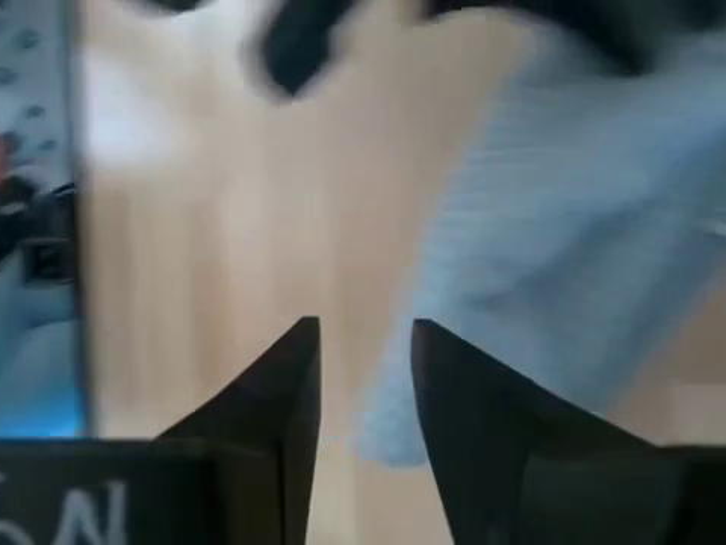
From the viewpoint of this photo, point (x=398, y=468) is 235mm away.
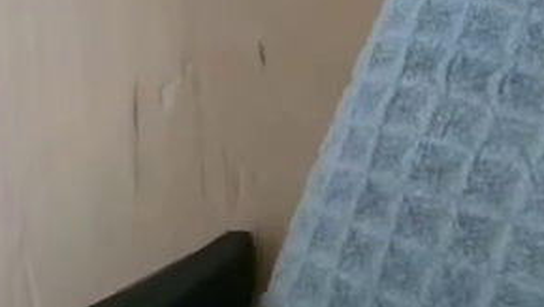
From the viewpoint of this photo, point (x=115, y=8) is 115mm away.
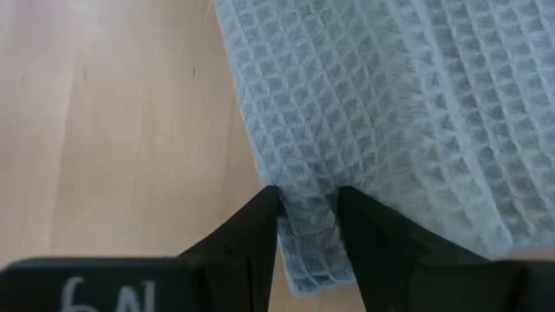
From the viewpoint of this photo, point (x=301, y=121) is 120mm away.
